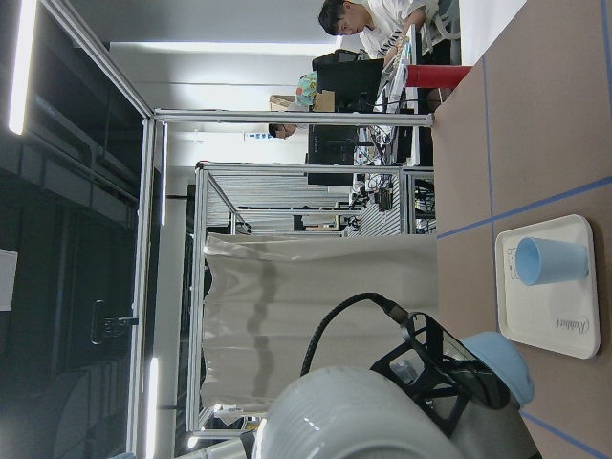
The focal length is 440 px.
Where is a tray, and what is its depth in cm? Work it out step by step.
Position in the image: (553, 317)
Opposite edges: (542, 222), (550, 350)
Size in the image = √((550 - 542)² + (350 - 222)²) = 128 px
Real size ≈ 22.4 cm
Depth = focal length · real size / size in the image = 440 · 22.4 / 128 = 77.0 cm
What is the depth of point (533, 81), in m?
0.84
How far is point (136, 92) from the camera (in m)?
1.27
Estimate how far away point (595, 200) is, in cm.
66.1
